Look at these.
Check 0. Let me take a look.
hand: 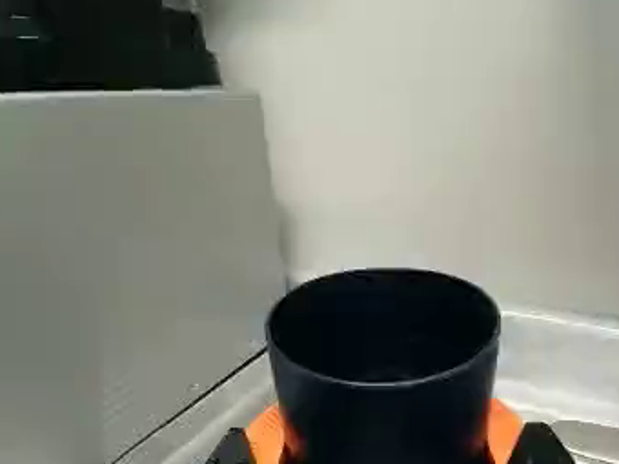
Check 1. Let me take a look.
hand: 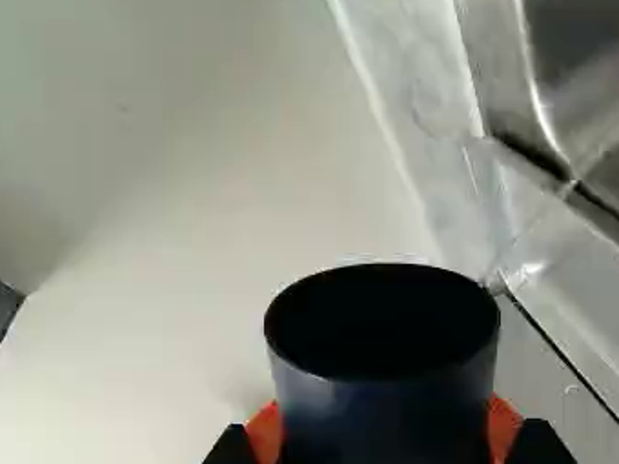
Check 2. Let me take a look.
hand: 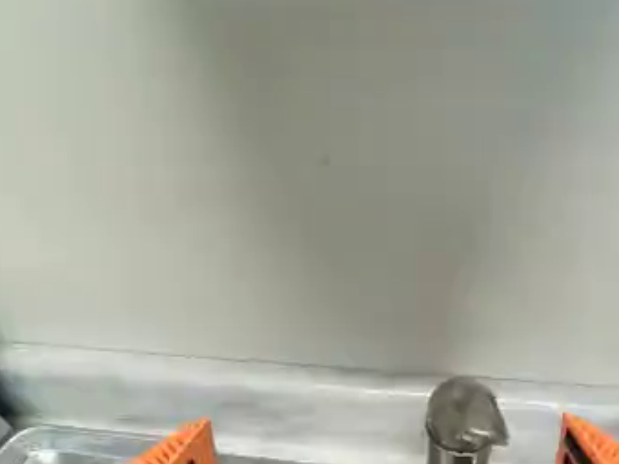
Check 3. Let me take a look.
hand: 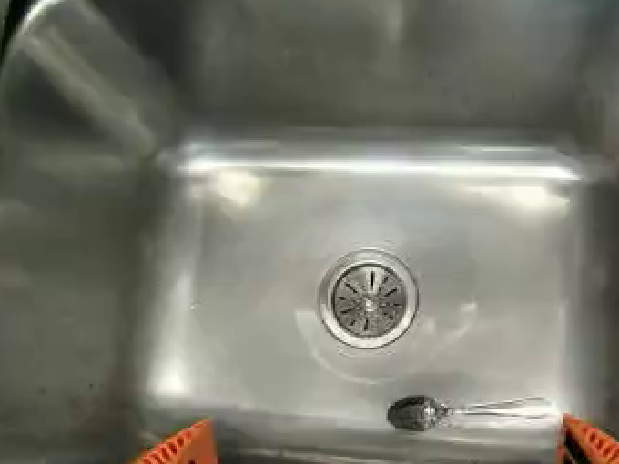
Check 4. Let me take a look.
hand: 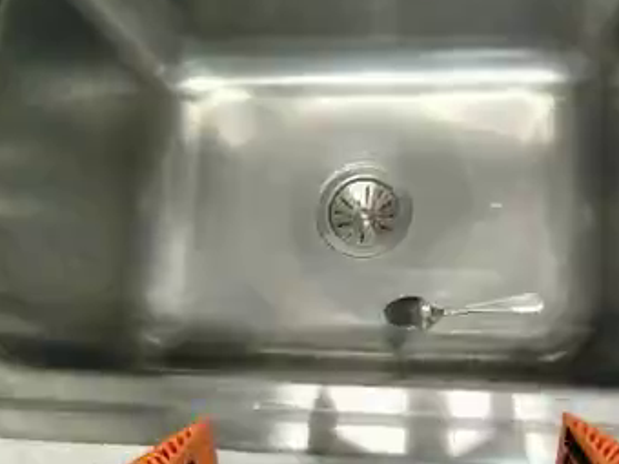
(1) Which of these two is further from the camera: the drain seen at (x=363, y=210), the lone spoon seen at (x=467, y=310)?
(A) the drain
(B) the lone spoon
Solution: A
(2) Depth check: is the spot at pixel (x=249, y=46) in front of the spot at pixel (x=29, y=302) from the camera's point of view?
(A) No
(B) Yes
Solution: A
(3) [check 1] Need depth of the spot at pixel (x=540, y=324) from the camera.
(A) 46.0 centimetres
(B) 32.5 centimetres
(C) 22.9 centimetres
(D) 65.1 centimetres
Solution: A
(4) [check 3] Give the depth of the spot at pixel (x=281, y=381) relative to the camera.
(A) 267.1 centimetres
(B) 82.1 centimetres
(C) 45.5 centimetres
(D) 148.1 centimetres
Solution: C
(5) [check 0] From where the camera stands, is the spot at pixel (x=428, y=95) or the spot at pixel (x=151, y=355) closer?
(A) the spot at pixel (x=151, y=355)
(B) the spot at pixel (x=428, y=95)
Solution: A
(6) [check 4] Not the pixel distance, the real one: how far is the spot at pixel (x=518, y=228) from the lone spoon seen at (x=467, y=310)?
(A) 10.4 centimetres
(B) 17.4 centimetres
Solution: A
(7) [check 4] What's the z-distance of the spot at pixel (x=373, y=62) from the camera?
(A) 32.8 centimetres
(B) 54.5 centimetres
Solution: B
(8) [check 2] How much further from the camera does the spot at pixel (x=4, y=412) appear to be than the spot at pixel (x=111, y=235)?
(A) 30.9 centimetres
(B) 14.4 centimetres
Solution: B
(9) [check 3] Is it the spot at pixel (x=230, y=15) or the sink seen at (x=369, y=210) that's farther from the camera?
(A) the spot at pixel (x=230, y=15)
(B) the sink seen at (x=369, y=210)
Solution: B
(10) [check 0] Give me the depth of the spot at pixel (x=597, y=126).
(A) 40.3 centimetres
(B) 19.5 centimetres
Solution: A
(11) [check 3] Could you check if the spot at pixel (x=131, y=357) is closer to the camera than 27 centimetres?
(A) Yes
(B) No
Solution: B
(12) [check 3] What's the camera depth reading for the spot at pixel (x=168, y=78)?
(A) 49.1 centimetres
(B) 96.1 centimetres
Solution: A
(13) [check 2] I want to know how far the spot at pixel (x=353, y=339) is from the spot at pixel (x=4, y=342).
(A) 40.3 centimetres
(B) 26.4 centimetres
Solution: A
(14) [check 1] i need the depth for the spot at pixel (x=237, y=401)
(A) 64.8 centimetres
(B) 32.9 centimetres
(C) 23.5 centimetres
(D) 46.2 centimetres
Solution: A
